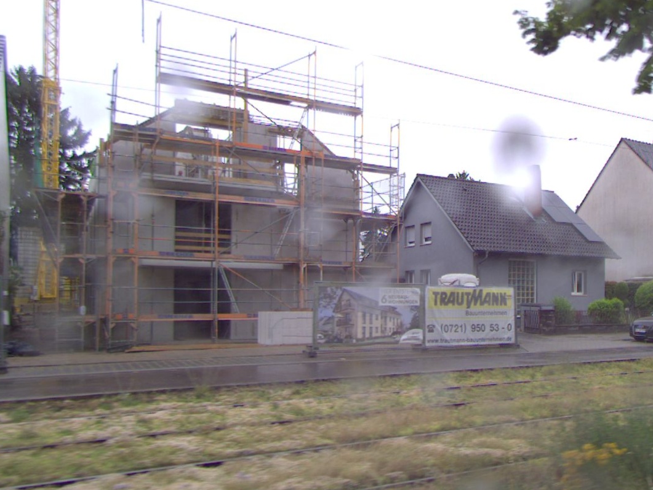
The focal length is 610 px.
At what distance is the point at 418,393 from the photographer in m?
9.39

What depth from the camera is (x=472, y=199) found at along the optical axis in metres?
31.9

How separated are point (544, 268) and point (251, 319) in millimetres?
15422

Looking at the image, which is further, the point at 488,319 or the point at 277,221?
the point at 277,221

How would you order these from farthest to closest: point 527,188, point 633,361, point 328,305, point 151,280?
1. point 527,188
2. point 151,280
3. point 328,305
4. point 633,361

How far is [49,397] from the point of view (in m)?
9.01

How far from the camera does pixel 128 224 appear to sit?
21.1 m

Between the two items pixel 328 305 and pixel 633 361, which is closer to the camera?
pixel 633 361

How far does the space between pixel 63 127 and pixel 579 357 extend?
176ft

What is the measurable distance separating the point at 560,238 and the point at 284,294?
15.3 m

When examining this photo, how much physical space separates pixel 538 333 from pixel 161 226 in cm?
1470

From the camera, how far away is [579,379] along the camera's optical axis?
34.9 feet

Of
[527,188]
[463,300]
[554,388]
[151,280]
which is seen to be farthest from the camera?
[527,188]

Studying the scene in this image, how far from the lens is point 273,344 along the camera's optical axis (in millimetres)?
19312

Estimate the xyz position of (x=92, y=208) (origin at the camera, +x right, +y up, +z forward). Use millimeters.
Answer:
(-8270, 1218, 23311)

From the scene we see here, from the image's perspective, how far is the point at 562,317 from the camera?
25.7 metres

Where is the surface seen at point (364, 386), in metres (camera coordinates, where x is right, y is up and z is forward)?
(0.64, -2.30, 10.13)

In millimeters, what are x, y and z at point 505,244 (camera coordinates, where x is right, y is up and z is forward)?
(8700, 43, 28610)

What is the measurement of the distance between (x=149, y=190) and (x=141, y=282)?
12.4 ft

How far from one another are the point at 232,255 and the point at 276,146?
14.5 ft

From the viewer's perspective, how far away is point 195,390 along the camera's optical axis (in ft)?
31.7

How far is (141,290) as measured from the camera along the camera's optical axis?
23.3 meters
